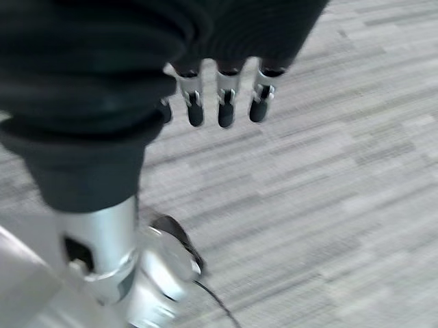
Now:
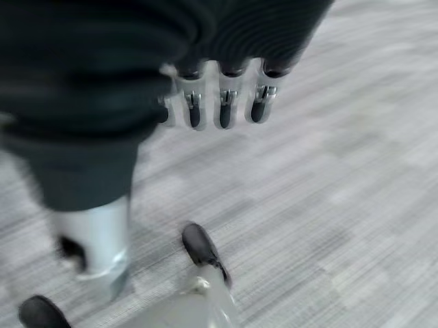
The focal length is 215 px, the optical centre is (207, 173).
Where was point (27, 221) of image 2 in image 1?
hidden
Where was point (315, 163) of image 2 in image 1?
[330, 166]
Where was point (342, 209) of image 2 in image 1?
[352, 217]
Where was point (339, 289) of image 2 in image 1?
[334, 297]
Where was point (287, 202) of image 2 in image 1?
[295, 202]
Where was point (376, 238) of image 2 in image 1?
[385, 252]
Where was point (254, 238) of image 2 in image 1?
[255, 232]
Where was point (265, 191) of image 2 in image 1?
[273, 187]
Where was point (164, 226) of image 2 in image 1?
[168, 207]
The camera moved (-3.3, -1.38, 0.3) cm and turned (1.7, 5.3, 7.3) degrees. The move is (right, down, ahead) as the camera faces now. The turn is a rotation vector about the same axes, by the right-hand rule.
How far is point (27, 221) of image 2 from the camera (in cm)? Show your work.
Match in image 1: hidden, so can't triangulate
Estimated depth ≈ 53.5 cm
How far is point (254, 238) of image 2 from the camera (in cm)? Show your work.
Match in image 1: (255, 232)
Lens distortion: small
Corrected for the turn = (255, 232) rotated by (-1.7, -5.3, -7.3) degrees = (242, 233)
Shift in x = 242 − 254 = -12 px
Pixels from centre = 242 − 207 = 35 px
Depth = (focal length × move right − pixels from centre × move ahead) ÷ shift = (215 × (-3.3) − 35 × 0.3) ÷ (-12) = (-709.5 − 10.5) ÷ (-12) = -720 ÷ (-12) = 60.0 cm
